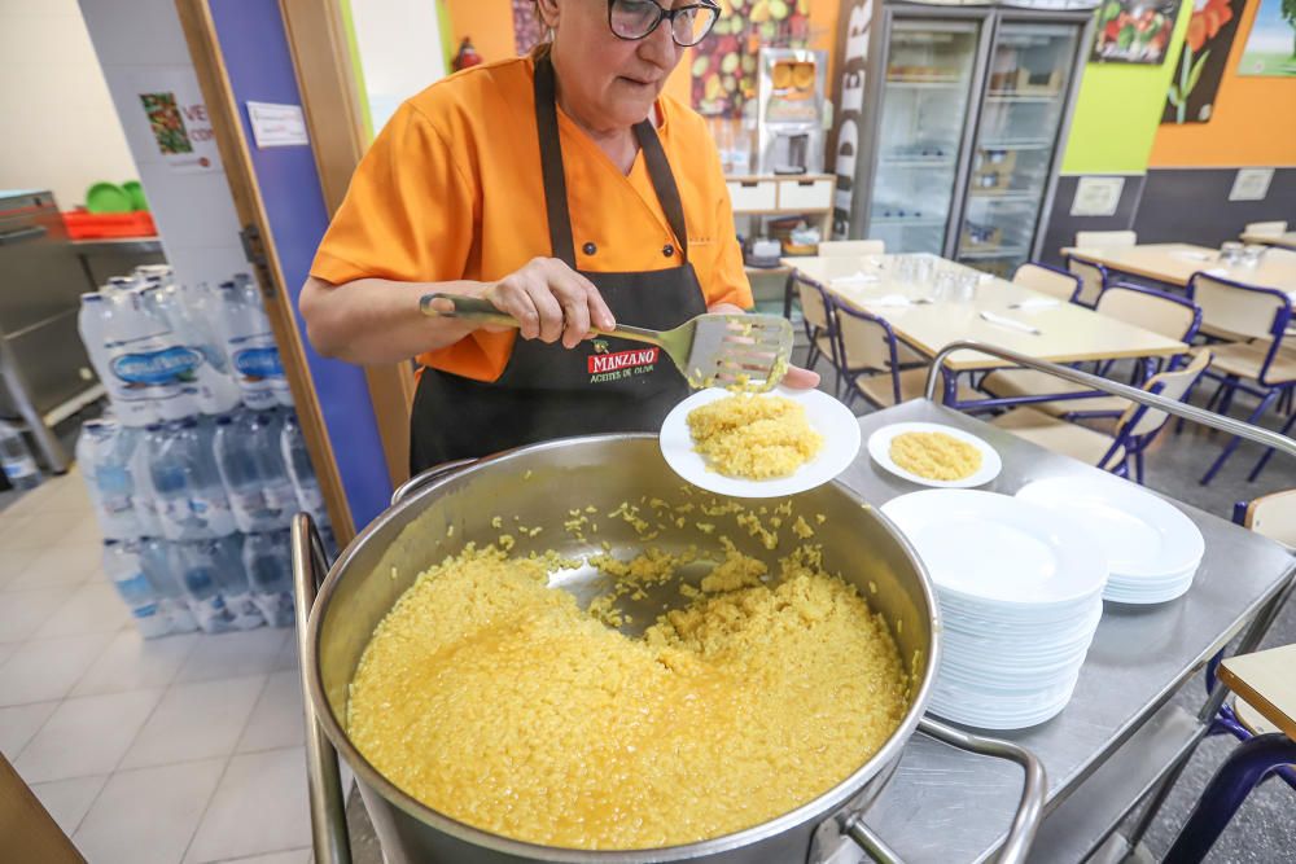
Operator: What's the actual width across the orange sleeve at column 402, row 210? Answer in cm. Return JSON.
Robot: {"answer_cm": 17.7}
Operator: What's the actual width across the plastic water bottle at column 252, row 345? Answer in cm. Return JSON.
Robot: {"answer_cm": 9.3}
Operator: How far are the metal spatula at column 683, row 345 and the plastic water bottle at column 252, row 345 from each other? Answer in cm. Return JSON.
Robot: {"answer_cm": 96.2}
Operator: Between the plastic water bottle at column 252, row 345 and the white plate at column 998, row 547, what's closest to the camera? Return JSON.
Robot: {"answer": "white plate"}
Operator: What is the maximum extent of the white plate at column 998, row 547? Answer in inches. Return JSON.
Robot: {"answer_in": 8.9}
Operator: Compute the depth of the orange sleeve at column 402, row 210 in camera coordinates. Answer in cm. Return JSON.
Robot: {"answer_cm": 82.6}
